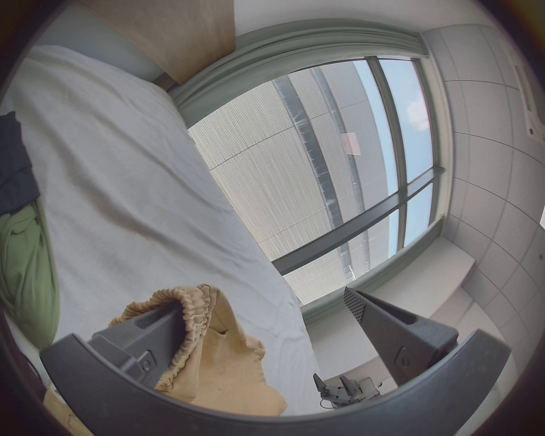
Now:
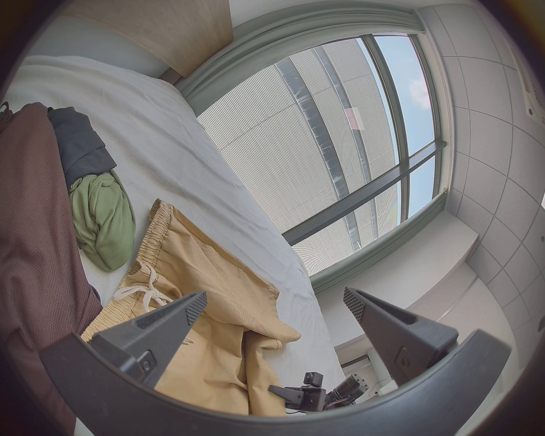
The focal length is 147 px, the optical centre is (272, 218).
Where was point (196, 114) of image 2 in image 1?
[187, 125]
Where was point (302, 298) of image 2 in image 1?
[292, 340]
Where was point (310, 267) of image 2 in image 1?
[302, 297]
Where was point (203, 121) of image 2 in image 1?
[195, 134]
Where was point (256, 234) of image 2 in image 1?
[242, 270]
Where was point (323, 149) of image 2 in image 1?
[318, 174]
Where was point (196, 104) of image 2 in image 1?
[188, 114]
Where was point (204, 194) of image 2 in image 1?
[174, 227]
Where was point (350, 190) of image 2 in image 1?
[344, 218]
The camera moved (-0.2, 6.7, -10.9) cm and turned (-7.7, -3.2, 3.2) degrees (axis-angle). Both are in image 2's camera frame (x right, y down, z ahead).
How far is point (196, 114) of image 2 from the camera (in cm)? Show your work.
Match in image 1: (187, 125)
Lens distortion: too large to triangulate
Estimated depth: about 77.6 cm
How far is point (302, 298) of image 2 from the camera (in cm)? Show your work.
Match in image 1: (292, 340)
Lens distortion: too large to triangulate
Estimated depth: about 84.2 cm
